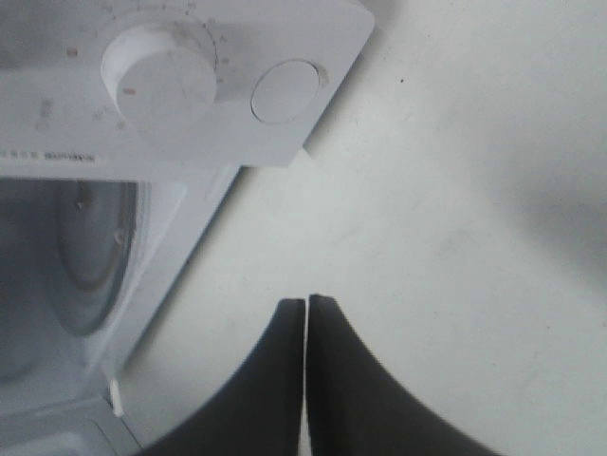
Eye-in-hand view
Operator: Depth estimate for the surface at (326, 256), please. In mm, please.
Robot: 262
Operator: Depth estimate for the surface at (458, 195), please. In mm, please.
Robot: 203
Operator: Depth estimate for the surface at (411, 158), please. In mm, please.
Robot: 221
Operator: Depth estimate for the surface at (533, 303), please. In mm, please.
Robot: 181
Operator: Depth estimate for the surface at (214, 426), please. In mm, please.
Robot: 66
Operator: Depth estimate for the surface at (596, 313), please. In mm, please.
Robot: 165
